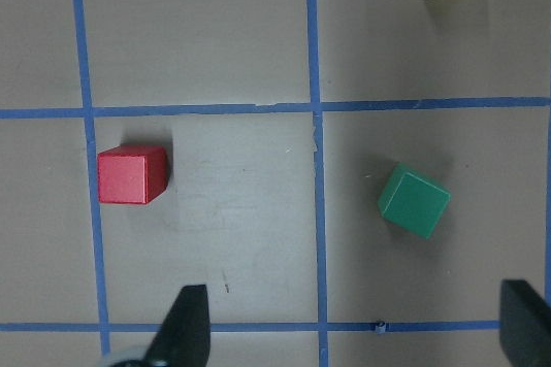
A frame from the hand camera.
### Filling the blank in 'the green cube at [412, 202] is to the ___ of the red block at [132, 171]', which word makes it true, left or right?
right

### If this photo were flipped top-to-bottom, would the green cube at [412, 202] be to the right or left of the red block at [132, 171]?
right

